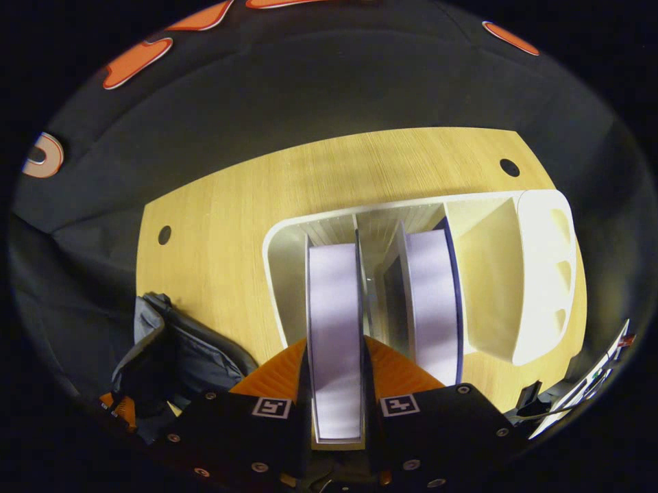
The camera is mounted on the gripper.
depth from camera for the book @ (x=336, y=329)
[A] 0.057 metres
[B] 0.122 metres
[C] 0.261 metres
[B] 0.122 metres
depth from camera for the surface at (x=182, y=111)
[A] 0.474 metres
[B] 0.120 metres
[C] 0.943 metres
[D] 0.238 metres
[D] 0.238 metres
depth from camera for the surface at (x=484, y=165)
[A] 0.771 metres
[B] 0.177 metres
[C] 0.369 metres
[C] 0.369 metres
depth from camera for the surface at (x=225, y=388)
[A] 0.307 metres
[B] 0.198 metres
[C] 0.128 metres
[A] 0.307 metres
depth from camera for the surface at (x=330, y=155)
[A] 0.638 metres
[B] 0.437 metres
[B] 0.437 metres
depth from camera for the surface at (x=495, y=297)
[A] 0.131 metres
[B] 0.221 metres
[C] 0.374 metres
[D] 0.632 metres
[B] 0.221 metres
